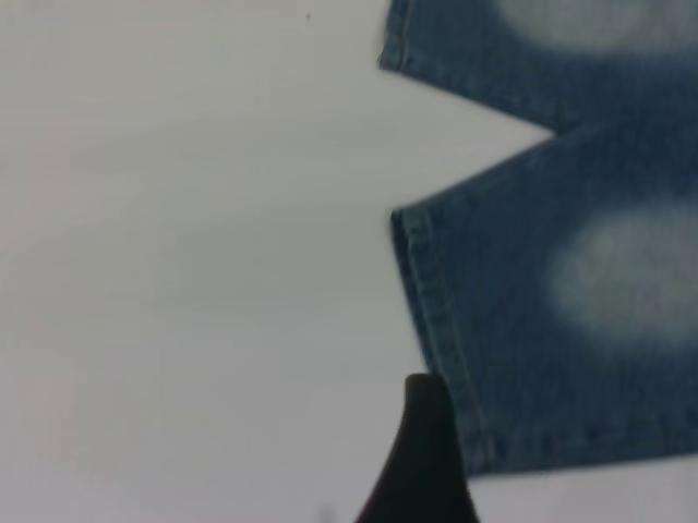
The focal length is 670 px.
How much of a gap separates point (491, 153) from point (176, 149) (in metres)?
0.219

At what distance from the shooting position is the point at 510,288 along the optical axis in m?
0.421

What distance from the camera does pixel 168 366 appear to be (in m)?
0.413

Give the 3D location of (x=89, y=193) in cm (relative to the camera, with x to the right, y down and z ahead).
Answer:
(-18.4, -5.3, 46.5)

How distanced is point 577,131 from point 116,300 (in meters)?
0.325

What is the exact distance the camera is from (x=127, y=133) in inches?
18.95

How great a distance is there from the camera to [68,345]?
1.380ft

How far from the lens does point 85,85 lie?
49.9 cm

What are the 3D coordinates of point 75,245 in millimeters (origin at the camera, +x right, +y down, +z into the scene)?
(-187, -16, 449)

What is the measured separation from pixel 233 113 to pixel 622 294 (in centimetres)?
28.8

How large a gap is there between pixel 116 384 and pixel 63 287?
0.078 metres

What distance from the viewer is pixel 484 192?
17.47 inches

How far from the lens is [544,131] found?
458 mm

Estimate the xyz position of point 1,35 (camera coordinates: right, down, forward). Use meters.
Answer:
(-0.272, -0.180, 0.515)

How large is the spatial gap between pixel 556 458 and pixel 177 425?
22.1cm

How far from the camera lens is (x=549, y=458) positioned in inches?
15.07

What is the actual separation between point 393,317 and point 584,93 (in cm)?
20.7

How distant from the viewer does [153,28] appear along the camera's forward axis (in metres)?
0.506
